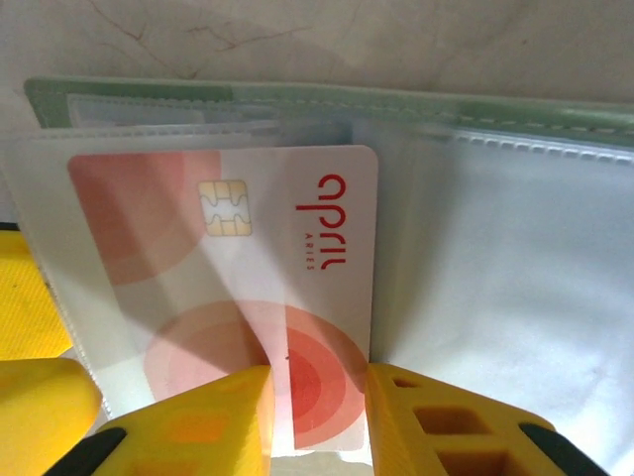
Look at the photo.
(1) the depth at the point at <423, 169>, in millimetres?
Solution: 68 millimetres
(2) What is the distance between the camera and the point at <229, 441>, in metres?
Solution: 0.060 metres
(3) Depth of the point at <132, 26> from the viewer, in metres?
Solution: 0.084 metres
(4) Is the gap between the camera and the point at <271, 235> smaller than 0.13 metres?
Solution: yes
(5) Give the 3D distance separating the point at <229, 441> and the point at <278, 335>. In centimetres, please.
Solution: 3.0 centimetres
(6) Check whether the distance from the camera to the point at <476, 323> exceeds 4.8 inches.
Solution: no
